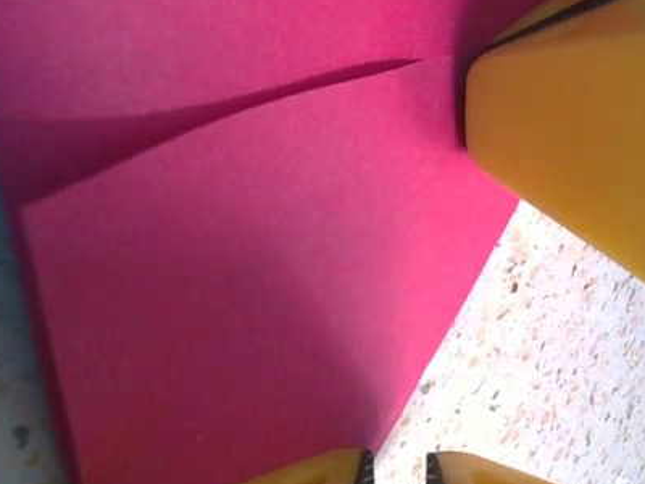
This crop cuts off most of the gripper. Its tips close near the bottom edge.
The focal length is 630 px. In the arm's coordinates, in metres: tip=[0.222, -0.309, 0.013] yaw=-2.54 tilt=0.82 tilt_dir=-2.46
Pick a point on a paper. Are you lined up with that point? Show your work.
Paper: at (152, 4)
Spot straight below the gripper: (372, 461)
Error right in the image ≈ -0.025 m
Error up in the image ≈ 0.067 m
Image right, in the arm's axes = (cos(yaw), sin(yaw)) = (cos(-2.54), sin(-2.54)) = (-0.824, -0.566)
Image up, in the arm's axes = (-sin(yaw), cos(yaw)) = (0.566, -0.824)
Move = error right · image right + error up · image up = -0.025 · (-0.824, -0.566) + 0.067 · (0.566, -0.824) = (0.059, -0.041) m
Goal = tip + move = (0.222, -0.309) + (0.059, -0.041) = (0.281, -0.350) m
Distance to move = √(0.059² + (-0.041)²) = 0.072 m
Lined up (within 0.02 m)? 0.072 ≥ 0.02, so no
